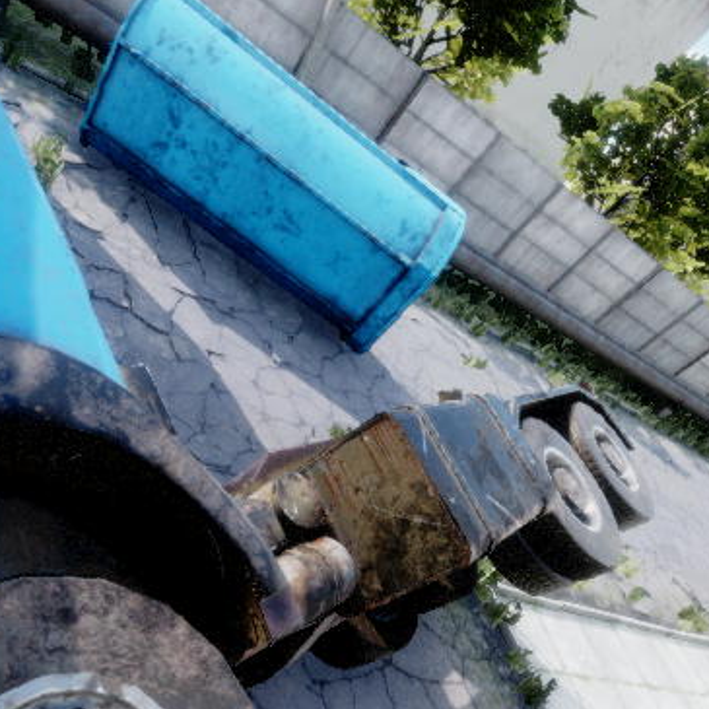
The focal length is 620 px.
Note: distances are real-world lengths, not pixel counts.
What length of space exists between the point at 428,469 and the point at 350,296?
7277 mm

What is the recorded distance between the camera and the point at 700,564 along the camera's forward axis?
48.9 ft

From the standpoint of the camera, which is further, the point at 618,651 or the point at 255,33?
the point at 255,33

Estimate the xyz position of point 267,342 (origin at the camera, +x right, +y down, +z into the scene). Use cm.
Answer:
(-136, -16, 936)

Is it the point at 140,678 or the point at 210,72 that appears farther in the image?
the point at 210,72

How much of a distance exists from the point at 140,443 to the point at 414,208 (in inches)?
334

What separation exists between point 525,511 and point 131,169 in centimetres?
851

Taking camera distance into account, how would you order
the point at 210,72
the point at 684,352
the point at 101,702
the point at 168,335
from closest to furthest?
the point at 101,702 → the point at 168,335 → the point at 210,72 → the point at 684,352

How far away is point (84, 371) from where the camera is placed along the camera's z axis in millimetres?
1831

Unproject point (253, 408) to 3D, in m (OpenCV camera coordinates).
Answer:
(-1.32, 0.71, 7.87)

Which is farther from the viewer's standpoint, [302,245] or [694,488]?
[694,488]

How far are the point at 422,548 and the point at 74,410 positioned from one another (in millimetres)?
1830

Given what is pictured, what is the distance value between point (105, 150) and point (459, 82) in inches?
679

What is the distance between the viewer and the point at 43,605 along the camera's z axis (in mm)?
1464

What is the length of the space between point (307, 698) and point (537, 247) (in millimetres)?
18497

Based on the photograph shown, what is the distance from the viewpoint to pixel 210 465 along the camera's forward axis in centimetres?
650

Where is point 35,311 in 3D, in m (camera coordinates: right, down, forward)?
(-1.02, -0.14, 1.90)

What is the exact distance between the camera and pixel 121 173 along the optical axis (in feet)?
33.0

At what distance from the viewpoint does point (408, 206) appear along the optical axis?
32.0 feet

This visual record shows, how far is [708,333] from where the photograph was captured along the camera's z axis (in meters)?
26.2

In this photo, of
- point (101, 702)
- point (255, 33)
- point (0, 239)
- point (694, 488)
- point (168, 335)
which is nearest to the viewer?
point (101, 702)

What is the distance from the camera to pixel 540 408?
22.3ft

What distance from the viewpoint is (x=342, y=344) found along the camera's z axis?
11074mm
